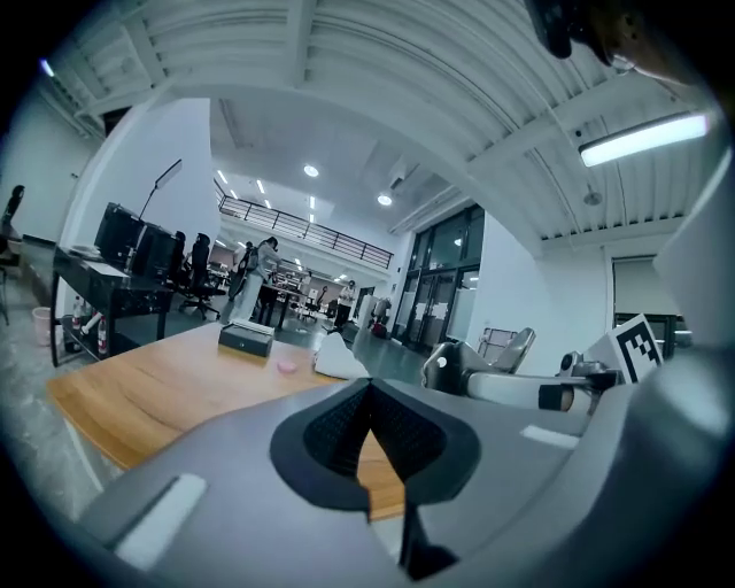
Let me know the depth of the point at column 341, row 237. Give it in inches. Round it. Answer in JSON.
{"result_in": 249}

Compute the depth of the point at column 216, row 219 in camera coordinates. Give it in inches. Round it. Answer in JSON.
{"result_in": 136}

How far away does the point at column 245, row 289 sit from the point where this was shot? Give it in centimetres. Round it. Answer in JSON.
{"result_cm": 224}

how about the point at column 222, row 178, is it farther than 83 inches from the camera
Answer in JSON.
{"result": true}

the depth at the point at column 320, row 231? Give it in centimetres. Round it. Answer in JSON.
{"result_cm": 615}

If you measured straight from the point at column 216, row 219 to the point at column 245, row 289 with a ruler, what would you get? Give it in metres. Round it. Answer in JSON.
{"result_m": 3.04}

